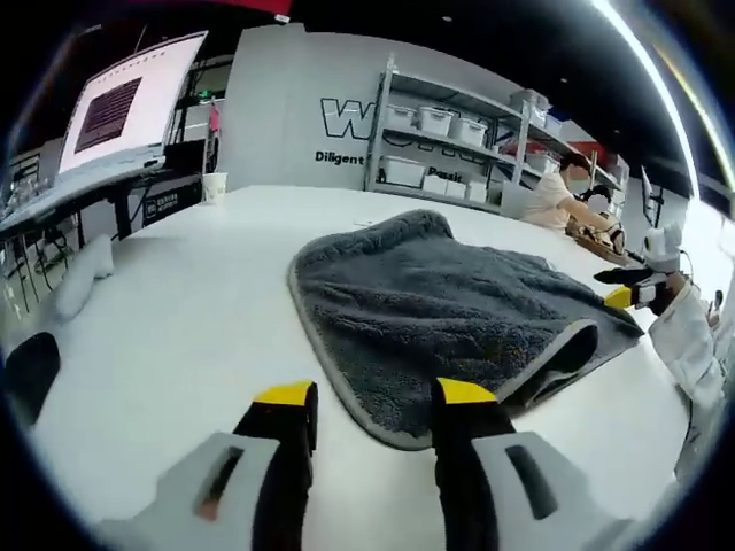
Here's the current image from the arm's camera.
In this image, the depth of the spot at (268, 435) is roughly 62 mm.
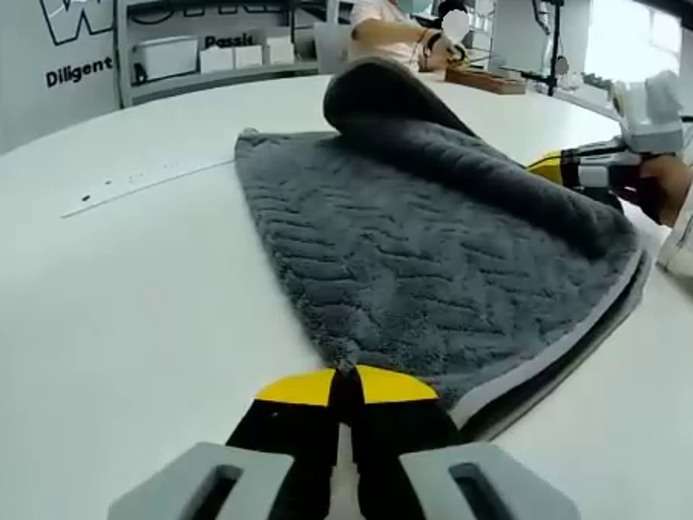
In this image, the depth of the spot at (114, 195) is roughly 260 mm.
